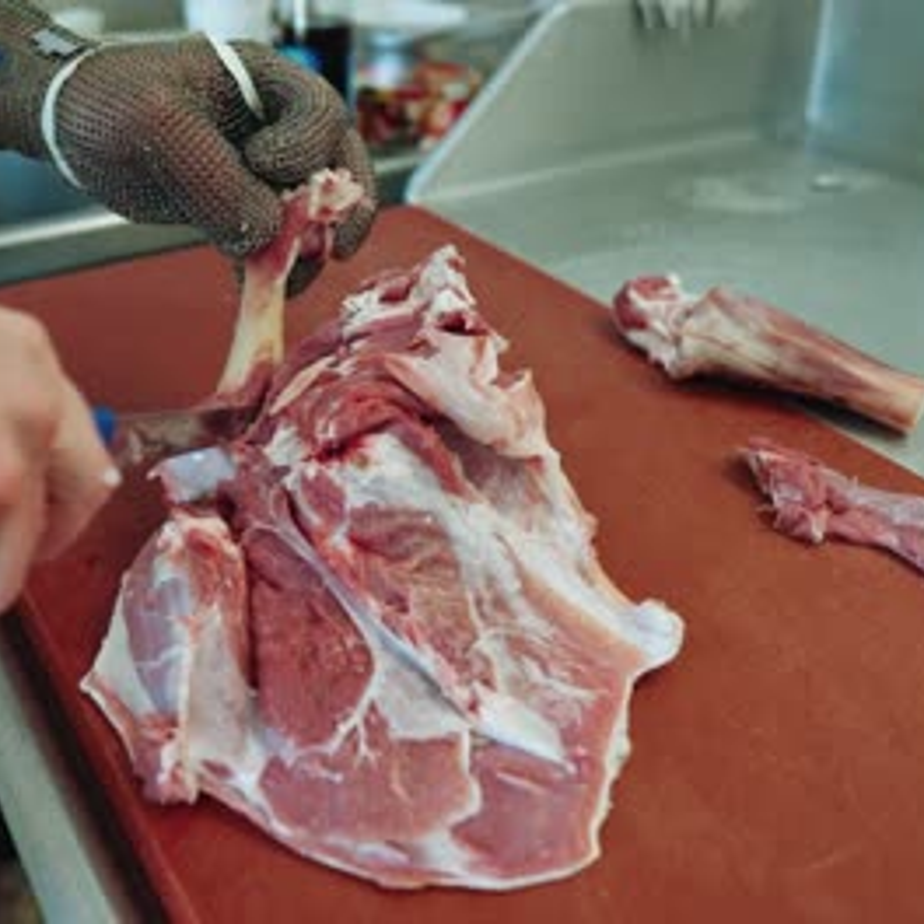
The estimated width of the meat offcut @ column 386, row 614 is 262 mm.
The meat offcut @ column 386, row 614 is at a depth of 724 mm.
